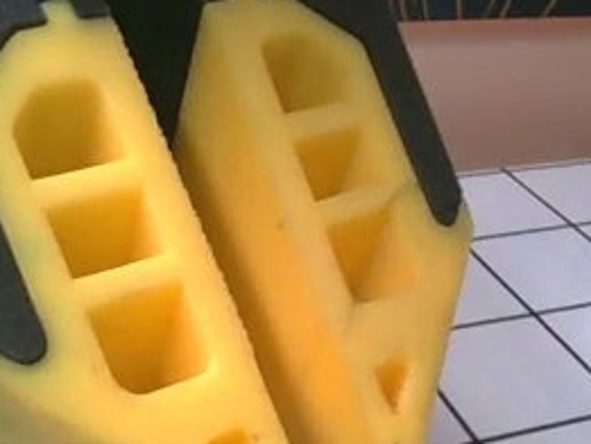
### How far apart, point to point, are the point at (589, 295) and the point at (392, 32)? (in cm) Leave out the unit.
54.2

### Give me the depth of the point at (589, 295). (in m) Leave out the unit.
0.617

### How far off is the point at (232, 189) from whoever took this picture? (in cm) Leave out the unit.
10.7

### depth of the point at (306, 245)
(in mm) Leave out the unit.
99

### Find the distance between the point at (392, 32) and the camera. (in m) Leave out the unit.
0.116

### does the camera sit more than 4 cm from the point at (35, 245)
yes

